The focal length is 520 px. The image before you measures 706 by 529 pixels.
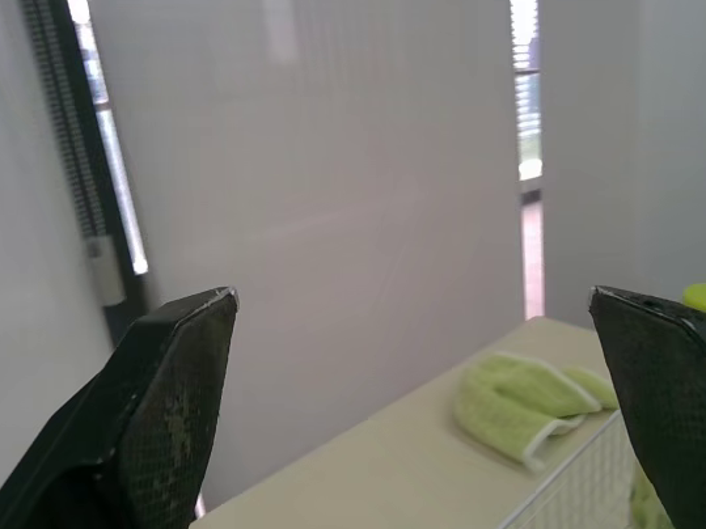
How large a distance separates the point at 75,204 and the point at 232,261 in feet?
0.609

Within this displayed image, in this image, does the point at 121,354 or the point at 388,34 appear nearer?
the point at 121,354

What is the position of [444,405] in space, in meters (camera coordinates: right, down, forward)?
(0.126, 0.192, 0.705)

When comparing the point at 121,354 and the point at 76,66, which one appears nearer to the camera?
the point at 121,354

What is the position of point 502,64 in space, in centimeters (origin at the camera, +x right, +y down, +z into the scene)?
(25.3, -33.8, 85.4)

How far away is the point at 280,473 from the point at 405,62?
580 mm

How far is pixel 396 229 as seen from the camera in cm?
78.5

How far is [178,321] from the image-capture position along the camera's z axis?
3.05 inches

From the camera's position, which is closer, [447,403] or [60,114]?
[60,114]

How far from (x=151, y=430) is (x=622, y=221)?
0.954 metres

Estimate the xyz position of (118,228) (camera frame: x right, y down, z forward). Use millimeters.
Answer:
(-251, -39, 559)

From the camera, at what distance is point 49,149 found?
512mm

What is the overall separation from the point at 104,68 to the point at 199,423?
0.537 m

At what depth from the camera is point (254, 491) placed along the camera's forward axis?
0.591m

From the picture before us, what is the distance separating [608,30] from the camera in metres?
0.807

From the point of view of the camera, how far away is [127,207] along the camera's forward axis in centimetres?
55.9

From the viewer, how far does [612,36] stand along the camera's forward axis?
2.642 ft

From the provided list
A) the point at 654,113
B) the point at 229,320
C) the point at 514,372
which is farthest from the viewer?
the point at 654,113

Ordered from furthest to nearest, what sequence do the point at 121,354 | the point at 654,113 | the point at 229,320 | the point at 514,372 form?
the point at 654,113 → the point at 514,372 → the point at 229,320 → the point at 121,354

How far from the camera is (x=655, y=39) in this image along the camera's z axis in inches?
30.43

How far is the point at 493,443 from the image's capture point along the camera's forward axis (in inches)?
22.31

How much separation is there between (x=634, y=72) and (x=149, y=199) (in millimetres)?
750

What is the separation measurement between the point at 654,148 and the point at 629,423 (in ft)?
2.878
